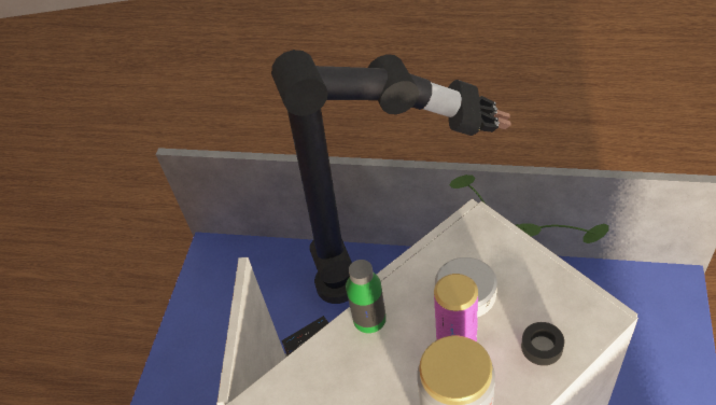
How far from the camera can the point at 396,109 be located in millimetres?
1371

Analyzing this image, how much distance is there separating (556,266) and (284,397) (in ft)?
1.373

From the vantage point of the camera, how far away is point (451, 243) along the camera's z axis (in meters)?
1.096

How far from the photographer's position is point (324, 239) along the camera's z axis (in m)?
1.540

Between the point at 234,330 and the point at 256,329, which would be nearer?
the point at 234,330

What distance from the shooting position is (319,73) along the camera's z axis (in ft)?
4.098

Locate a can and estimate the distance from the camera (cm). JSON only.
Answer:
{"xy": [455, 306], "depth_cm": 87.0}

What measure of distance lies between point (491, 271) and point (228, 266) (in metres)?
0.923

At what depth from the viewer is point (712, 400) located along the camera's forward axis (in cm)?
144.3

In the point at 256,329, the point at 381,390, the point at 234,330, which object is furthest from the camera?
the point at 256,329

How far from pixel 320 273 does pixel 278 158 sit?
0.261 metres

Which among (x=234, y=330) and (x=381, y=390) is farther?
(x=234, y=330)

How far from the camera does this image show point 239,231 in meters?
1.841

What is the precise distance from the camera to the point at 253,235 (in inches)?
72.64

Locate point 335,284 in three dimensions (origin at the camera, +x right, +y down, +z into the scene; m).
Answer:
(-0.050, 0.184, 1.664)

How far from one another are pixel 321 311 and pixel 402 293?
0.659m

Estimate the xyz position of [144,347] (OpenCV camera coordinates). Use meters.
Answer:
(-0.724, 0.493, 2.565)

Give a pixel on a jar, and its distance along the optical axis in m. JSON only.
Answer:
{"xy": [455, 394], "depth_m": 0.779}

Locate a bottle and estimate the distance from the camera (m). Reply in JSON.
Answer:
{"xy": [365, 297], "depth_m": 0.949}

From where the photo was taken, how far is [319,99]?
1.251m
